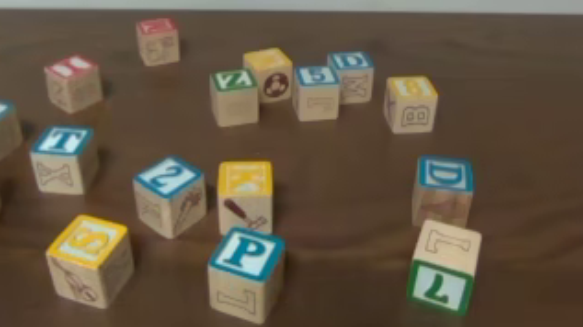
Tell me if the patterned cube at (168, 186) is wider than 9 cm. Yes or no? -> no
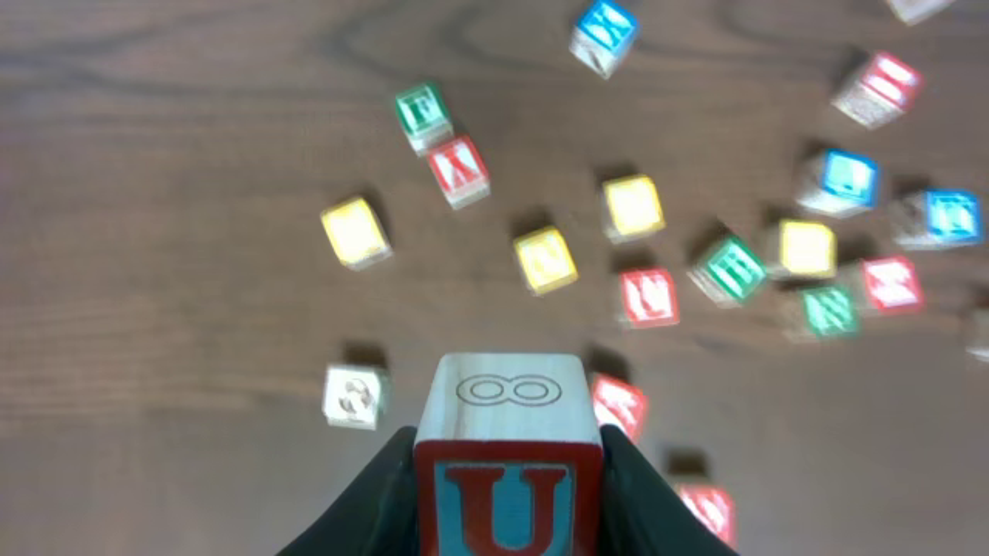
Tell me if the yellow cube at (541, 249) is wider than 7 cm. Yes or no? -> no
